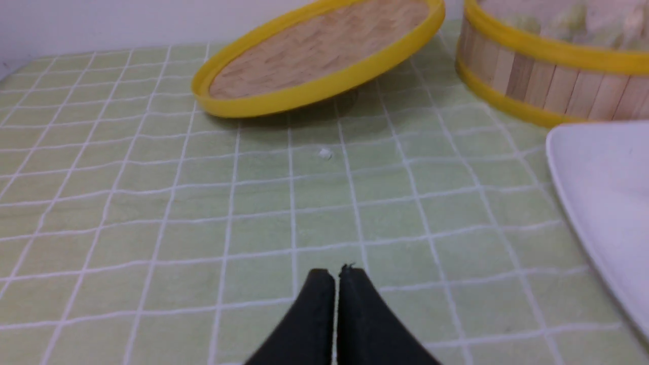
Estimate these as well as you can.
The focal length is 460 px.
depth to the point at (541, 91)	394 mm
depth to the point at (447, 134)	405 mm
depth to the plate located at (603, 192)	337 mm
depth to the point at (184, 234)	323 mm
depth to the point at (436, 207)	338 mm
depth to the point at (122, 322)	271 mm
